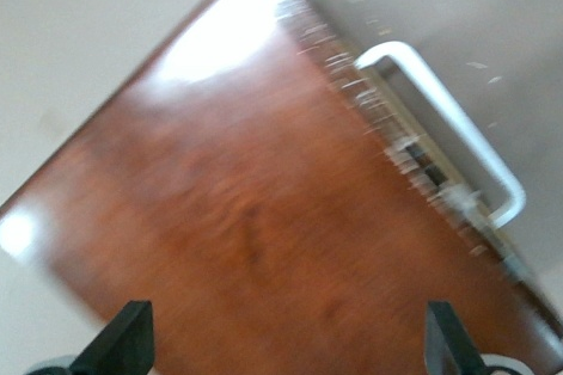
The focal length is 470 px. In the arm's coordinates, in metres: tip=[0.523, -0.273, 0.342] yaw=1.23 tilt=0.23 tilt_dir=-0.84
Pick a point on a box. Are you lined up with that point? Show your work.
Box: pixel (255, 240)
Going straight down, the gripper lands at: (326, 173)
Error right in the image ≈ -0.050 m
Error up in the image ≈ -0.048 m
Image right, in the arm's axes = (cos(yaw), sin(yaw)) = (cos(1.23), sin(1.23)) = (0.334, 0.942)
Image up, in the arm's axes = (-sin(yaw), cos(yaw)) = (-0.942, 0.334)
Move = error right * image right + error up * image up = -0.050 * (0.334, 0.942) + (-0.048) * (-0.942, 0.334) = (0.029, -0.063) m
New position = tip + move = (0.523, -0.273) + (0.029, -0.063) = (0.552, -0.336) m
Length of the move = sqrt(0.029^2 + (-0.063)^2) = 0.069 m
Lined up (within 0.02 m)? 0.069 >= 0.02, so no
